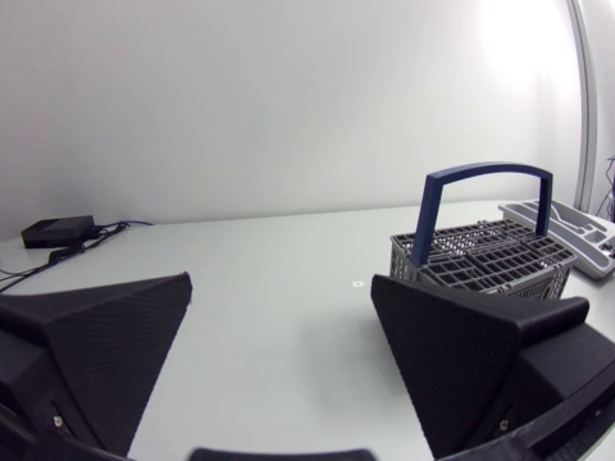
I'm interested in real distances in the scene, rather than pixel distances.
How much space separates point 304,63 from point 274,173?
1.014 feet

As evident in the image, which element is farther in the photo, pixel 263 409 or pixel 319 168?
pixel 319 168

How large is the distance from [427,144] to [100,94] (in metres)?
0.974

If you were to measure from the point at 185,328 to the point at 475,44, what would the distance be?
1.095 m

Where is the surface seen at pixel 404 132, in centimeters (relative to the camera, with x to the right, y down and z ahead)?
(28.5, -27.8, 77.6)

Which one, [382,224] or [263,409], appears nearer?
[263,409]

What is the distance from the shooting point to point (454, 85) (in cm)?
74.0

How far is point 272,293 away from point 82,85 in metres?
0.790

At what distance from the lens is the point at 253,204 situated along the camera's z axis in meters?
0.791

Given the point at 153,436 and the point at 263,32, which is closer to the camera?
the point at 153,436

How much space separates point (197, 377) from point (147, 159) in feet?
2.082

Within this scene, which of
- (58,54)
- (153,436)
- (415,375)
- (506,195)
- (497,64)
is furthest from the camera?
(506,195)

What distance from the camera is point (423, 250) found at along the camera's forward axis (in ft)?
0.881

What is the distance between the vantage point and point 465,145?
81.9 cm

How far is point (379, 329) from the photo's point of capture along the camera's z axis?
358 millimetres

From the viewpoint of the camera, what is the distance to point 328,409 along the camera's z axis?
24.8 cm

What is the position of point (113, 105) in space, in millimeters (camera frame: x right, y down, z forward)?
(-534, -341, 618)

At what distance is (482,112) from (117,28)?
115.9 centimetres

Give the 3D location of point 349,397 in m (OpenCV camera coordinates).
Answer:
(0.046, 0.172, 0.261)

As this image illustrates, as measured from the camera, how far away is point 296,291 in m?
0.455

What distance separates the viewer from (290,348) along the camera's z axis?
334mm

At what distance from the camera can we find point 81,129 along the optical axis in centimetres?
62.1

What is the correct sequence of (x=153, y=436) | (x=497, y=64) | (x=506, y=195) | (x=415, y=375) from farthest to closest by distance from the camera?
1. (x=506, y=195)
2. (x=497, y=64)
3. (x=153, y=436)
4. (x=415, y=375)
